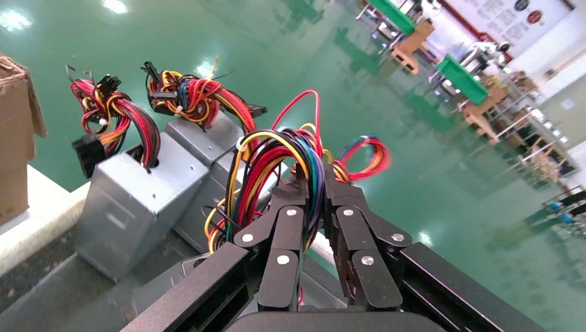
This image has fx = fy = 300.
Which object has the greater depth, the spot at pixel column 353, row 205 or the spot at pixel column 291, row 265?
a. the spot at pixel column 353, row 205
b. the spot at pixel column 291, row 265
a
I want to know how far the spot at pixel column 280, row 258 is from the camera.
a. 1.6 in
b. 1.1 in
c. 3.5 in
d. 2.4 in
c
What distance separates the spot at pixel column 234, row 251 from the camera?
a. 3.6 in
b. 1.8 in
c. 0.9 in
a
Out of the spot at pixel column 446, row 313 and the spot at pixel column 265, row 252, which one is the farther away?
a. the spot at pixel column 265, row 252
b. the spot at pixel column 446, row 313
a
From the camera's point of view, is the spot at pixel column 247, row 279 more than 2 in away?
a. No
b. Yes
b
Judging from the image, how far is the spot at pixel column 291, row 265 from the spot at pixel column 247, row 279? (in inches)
0.7 in
